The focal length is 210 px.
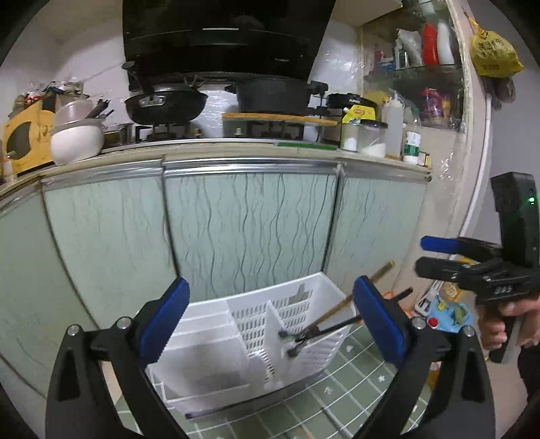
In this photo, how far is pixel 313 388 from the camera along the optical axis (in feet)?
0.857

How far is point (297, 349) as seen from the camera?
0.187 meters

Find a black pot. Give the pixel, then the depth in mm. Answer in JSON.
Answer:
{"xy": [273, 95], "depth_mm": 609}

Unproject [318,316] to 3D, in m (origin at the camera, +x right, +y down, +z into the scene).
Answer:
(0.071, 0.134, 0.275)

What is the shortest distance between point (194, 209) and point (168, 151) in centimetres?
15.6

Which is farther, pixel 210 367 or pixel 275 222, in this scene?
pixel 275 222

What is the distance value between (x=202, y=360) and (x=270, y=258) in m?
0.434

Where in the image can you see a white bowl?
(77, 138)

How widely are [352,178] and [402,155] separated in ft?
1.118

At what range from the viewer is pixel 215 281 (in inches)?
23.04

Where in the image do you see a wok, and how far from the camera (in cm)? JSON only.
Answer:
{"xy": [165, 104], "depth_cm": 51.0}

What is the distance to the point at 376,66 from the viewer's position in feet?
2.581

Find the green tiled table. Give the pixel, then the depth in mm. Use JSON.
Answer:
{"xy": [354, 374], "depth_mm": 280}

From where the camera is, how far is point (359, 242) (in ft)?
2.069

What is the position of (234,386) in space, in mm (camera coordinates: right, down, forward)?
(-42, 192, 189)

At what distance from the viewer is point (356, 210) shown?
57.5 cm

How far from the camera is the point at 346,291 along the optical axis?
2.365 feet

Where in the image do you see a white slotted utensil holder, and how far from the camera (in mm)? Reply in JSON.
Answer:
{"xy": [256, 334], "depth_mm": 271}

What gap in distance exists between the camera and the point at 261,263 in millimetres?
594

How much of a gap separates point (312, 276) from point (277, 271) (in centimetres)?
35.9

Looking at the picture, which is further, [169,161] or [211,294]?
[211,294]

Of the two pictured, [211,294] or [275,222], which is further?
[211,294]
